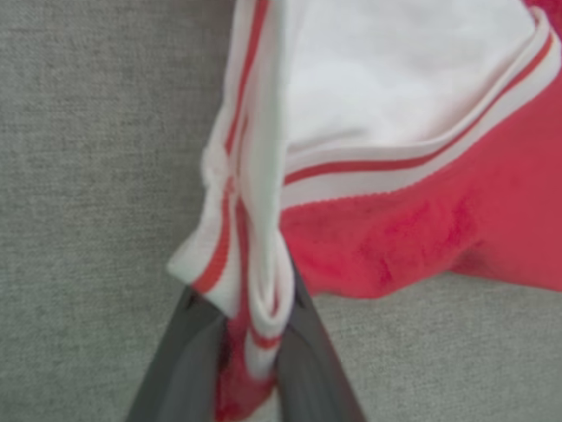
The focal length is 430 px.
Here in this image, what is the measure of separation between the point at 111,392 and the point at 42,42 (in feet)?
0.322

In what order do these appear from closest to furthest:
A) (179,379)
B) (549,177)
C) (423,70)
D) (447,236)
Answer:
1. (179,379)
2. (423,70)
3. (447,236)
4. (549,177)

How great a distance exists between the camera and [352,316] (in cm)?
14.4

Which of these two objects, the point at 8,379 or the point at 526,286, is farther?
the point at 526,286

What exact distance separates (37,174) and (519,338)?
0.182 meters

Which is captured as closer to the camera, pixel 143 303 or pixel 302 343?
pixel 302 343

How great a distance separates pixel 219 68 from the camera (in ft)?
0.403

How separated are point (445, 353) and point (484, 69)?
98 millimetres

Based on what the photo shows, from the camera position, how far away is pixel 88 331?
0.363 ft

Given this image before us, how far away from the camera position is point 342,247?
0.431 feet

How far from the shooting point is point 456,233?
14.9 centimetres

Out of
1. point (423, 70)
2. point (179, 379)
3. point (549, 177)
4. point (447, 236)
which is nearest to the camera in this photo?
point (179, 379)

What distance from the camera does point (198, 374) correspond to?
0.065m

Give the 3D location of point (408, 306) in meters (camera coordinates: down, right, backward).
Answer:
(0.033, 0.044, -0.152)

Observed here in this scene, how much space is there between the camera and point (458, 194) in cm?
15.0

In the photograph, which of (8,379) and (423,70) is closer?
(8,379)

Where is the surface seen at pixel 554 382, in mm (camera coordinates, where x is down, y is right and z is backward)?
(72, 114, -187)

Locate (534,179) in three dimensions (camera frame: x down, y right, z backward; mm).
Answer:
(-12, 93, -167)

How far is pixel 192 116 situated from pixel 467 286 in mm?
116

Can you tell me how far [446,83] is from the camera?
0.417ft

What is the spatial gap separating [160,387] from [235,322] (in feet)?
0.061

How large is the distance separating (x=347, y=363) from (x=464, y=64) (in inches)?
3.90

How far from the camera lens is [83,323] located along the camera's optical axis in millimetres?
110
